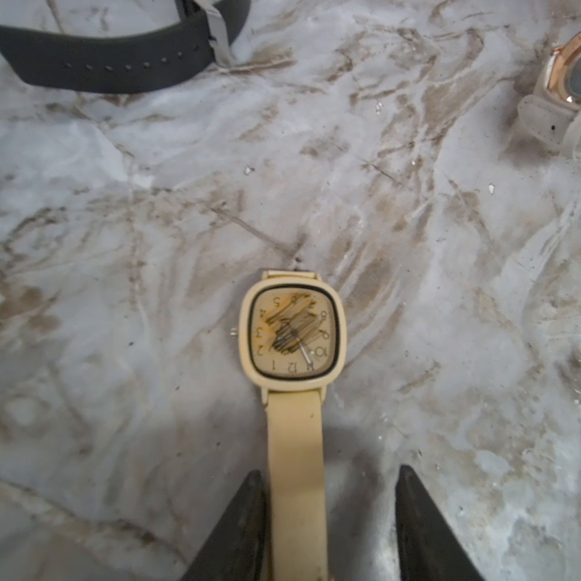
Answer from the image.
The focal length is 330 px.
How far off are the gripper fingertips from the beige strap seen at [297, 453], in centimetres? Answer: 1.7
how far in front of the tool tip is the beige watch seen at [292, 331], along the approach
Answer in centimetres. Answer: 2.2
In the wrist view, how should the gripper be shifted to sit in line with the beige watch seen at [292, 331], in centimetres? Answer: 1.0 to the left and 3.6 up
